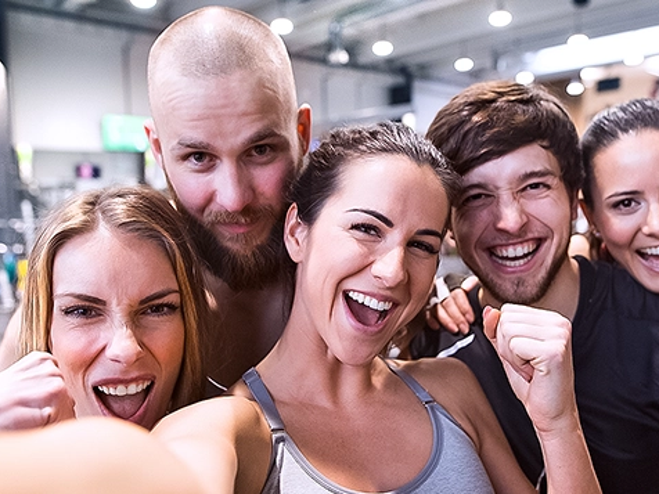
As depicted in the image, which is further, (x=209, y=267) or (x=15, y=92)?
(x=15, y=92)

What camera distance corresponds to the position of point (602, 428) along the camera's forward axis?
1.72 m

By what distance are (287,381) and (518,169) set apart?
0.87 meters

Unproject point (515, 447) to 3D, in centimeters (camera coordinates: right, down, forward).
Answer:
(53, 57, 175)

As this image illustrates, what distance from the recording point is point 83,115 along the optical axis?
10.1 metres

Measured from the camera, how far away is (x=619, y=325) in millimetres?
1767

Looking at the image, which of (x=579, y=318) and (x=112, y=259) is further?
(x=579, y=318)

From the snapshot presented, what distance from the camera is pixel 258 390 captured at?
1457 mm

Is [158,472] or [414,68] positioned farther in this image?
[414,68]

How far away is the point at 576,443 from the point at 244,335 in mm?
1167

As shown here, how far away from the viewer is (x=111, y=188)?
174 cm

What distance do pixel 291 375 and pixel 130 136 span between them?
944 centimetres

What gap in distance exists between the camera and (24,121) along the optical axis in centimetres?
942

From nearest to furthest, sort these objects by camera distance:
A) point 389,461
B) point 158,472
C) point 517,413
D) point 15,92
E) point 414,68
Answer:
point 158,472 → point 389,461 → point 517,413 → point 15,92 → point 414,68

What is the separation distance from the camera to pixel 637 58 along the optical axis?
9914 millimetres

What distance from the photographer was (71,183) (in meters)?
9.59

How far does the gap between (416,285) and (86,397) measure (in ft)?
2.64

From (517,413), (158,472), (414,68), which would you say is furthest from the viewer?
(414,68)

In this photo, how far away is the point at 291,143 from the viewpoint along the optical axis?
1989 mm

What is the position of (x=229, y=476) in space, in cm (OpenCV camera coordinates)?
(-17, 38, 106)

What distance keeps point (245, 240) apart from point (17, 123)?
344 inches

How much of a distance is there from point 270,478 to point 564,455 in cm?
61

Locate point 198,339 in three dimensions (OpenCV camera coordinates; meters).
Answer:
(-0.33, 0.23, 1.62)
